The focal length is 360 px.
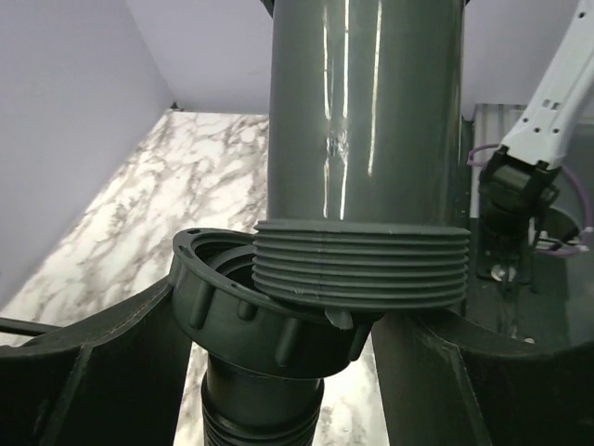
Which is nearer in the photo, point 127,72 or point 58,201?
point 58,201

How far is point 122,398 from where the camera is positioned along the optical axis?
0.259ft

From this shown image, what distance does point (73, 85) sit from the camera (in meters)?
0.711

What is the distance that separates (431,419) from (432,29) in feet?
0.268

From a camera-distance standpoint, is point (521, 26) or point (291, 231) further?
point (521, 26)

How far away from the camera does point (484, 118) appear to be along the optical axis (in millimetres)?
717

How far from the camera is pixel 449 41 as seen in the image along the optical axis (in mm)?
80

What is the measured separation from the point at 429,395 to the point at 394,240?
0.106 feet

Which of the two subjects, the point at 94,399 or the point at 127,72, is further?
the point at 127,72

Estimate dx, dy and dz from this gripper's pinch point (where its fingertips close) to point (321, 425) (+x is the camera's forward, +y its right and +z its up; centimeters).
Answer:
(28.8, 3.3, -22.1)

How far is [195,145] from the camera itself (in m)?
0.831

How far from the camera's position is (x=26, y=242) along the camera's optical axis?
26.30 inches

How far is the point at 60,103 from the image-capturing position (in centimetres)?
69.3

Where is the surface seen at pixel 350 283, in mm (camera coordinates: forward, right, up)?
(76, 11, -12)

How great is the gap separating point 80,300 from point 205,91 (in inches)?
22.93

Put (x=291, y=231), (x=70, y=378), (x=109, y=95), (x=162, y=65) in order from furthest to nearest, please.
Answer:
1. (x=162, y=65)
2. (x=109, y=95)
3. (x=291, y=231)
4. (x=70, y=378)

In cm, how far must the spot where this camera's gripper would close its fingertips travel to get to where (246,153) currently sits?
66.5

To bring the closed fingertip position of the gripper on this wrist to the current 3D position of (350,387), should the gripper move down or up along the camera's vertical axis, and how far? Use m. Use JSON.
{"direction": "down", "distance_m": 0.184}

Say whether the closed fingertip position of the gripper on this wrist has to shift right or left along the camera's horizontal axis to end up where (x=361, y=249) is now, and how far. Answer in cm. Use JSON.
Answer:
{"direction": "right", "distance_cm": 1.9}

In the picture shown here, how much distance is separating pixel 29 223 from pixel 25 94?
23.0cm

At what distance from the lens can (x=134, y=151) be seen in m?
0.862

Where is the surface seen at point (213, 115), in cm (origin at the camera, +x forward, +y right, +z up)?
(89.5, -21.4, 27.6)

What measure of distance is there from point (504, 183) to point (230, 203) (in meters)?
0.459

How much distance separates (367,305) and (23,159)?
775 mm

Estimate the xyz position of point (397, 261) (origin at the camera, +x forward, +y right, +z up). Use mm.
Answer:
(76, 21, -7)

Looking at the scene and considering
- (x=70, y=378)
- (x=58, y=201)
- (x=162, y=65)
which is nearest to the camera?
(x=70, y=378)

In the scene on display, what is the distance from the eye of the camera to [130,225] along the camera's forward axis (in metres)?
0.708
